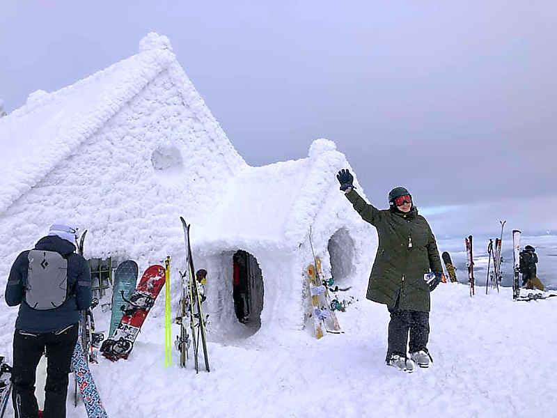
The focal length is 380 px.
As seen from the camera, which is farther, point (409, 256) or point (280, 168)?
point (280, 168)

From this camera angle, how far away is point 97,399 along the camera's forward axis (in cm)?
385

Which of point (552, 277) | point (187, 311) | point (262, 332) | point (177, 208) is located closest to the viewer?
point (187, 311)

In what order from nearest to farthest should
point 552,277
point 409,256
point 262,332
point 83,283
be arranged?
point 83,283
point 409,256
point 262,332
point 552,277

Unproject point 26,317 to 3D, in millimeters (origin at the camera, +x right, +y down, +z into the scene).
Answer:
(-2167, 932, 3264)

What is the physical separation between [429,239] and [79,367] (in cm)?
417

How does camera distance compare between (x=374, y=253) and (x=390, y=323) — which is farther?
(x=374, y=253)

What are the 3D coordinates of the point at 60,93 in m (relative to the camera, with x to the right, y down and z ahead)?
(-6.35, -3.38, 11.06)

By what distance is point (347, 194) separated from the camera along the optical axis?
4578mm

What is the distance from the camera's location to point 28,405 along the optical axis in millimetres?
3375

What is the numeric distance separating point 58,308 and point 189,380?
6.32ft

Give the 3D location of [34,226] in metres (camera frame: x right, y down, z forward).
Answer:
(-3.77, 0.27, 5.86)

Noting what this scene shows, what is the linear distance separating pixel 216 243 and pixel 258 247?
106cm

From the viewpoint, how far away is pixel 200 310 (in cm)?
500

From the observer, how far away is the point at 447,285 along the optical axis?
9.80m

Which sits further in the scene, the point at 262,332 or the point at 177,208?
the point at 177,208

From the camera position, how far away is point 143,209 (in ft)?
25.2

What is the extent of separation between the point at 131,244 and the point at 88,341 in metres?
2.42

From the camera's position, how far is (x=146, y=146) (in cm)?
802

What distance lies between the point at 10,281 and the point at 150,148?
17.1ft

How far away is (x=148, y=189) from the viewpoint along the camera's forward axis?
789 centimetres

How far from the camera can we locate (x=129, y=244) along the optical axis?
7.26m

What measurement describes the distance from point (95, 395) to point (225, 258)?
5150 mm
